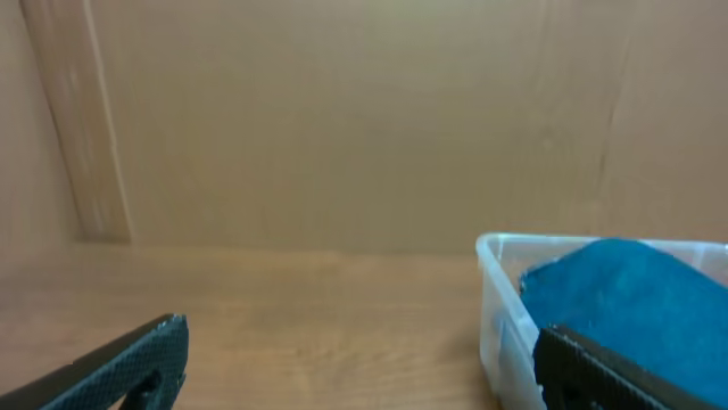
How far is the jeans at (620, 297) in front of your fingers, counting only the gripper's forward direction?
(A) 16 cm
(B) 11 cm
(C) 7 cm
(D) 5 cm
A
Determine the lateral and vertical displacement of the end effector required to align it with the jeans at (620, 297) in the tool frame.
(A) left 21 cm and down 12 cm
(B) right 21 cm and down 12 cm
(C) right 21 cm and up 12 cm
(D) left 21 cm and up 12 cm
B
